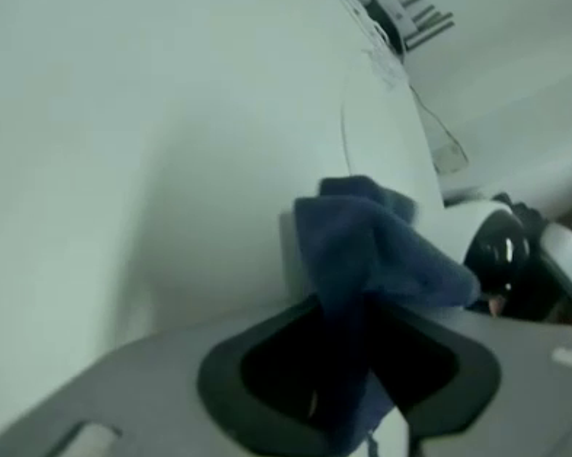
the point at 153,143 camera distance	87 mm
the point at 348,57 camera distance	242 mm
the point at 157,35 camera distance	88 mm
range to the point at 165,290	83 mm
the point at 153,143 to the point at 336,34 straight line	314 mm
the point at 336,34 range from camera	237 mm
